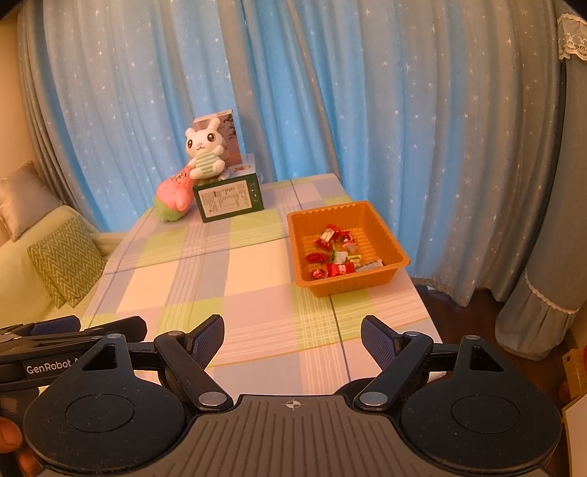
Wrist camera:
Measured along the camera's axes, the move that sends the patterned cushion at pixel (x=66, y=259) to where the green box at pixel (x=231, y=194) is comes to 1012 mm to the right, 209 mm up and 280 mm back.
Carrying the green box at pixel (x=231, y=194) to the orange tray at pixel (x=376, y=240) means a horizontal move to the right in the frame.
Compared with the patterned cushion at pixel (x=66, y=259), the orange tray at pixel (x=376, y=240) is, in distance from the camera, closer.
